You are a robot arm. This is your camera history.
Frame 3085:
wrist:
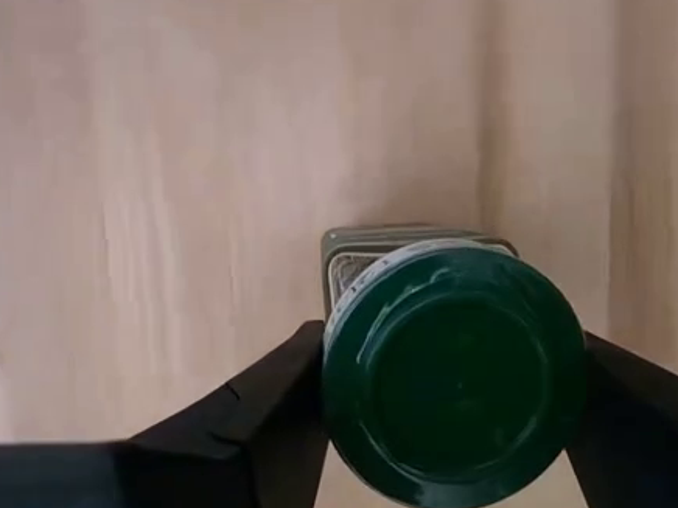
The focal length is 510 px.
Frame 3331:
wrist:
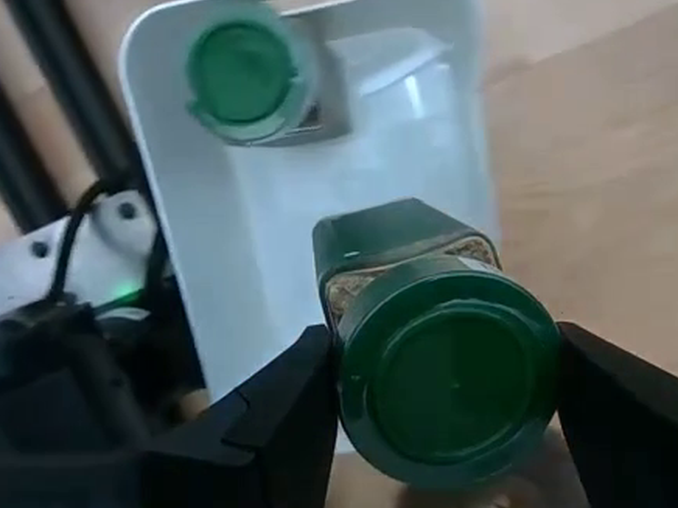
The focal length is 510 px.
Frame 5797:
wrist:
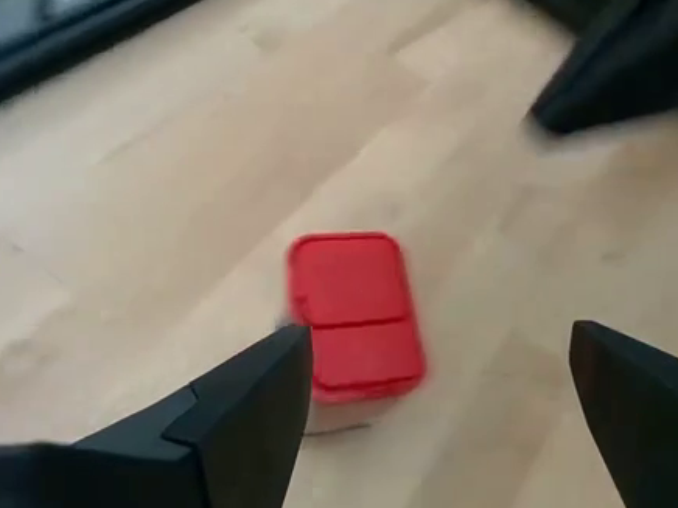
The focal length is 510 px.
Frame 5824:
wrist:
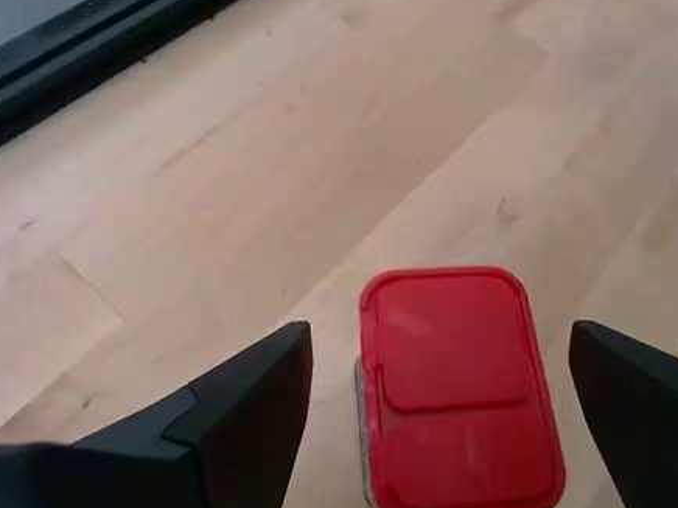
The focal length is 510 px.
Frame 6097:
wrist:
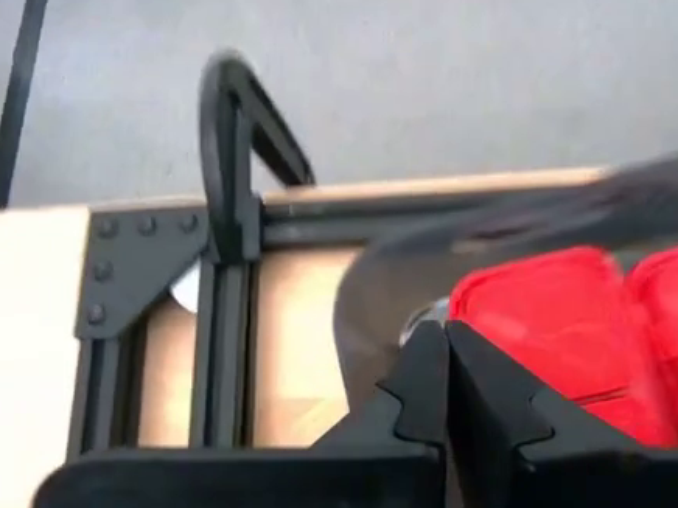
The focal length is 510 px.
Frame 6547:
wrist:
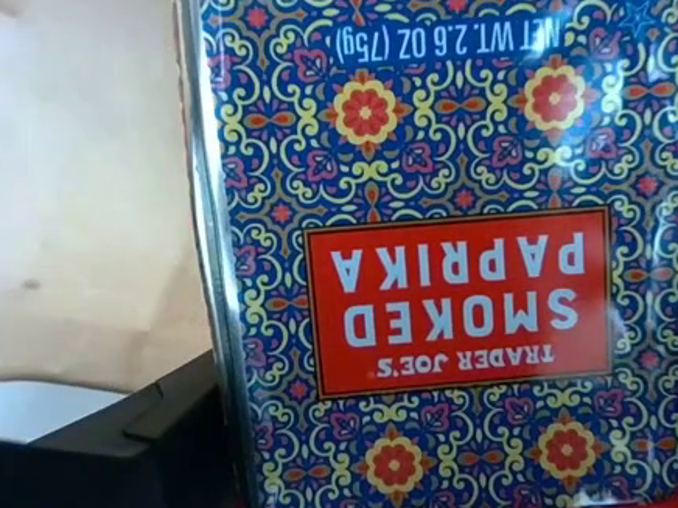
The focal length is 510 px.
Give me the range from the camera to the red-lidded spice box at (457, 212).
Roughly 6.4 centimetres.
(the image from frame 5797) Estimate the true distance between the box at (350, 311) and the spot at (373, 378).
Roughly 2.6 centimetres.
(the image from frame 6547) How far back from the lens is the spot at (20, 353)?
Roughly 18.5 centimetres.
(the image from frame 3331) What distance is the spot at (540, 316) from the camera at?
Roughly 8.8 centimetres.
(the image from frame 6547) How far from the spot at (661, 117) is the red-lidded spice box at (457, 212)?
Roughly 2.9 centimetres.
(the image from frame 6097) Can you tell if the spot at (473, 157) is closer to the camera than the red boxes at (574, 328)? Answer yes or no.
No.
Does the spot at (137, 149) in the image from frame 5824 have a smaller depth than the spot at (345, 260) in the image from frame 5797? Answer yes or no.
No.
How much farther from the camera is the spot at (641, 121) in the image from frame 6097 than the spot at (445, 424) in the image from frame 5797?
76.9 centimetres.
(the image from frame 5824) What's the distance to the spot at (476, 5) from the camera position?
Roughly 30.4 centimetres.
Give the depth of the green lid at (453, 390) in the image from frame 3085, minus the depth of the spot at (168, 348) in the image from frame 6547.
-11.9 centimetres.
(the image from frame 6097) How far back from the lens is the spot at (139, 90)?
Roughly 137.7 centimetres.
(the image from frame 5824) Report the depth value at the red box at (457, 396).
Roughly 12.1 centimetres.
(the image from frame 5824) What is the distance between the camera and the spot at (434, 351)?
Roughly 12.6 centimetres.
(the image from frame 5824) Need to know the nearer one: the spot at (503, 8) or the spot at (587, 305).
The spot at (587, 305).
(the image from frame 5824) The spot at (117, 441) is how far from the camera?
Roughly 6.3 centimetres.
